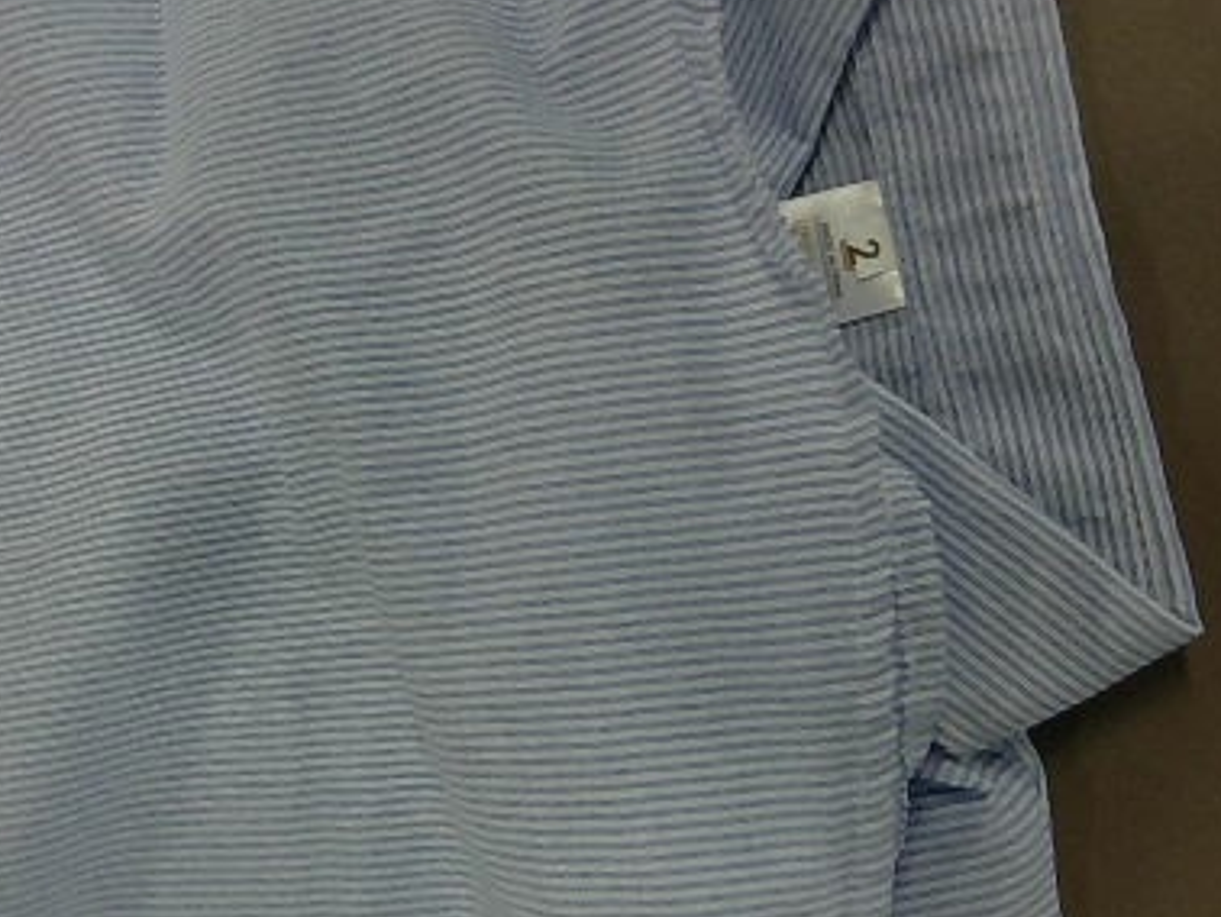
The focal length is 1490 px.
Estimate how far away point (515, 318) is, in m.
0.28
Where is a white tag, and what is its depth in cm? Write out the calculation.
Position in the image: (844, 224)
Opposite edges: (828, 192), (861, 317)
Size in the image = sqrt((861 - 828)^2 + (317 - 192)^2) = 129 px
Real size: about 2.6 cm
Distance from the camera = focal length * real size / size in the image = 1490 * 2.6 / 129 = 30.0 cm
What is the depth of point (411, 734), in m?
0.31
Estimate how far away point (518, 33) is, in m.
0.29
